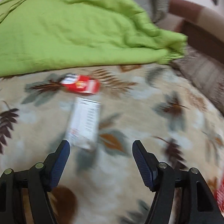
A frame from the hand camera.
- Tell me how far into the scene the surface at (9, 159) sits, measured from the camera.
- Around 14.0cm
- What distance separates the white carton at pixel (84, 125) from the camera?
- Around 21.8cm
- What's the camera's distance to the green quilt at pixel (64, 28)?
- Around 33.6cm
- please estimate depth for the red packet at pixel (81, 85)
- Around 28.2cm
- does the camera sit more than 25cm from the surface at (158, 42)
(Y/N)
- Y
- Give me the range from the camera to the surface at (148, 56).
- Around 47.0cm
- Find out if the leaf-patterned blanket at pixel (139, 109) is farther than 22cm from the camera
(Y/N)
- Y
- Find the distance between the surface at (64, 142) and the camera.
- Around 10.7cm
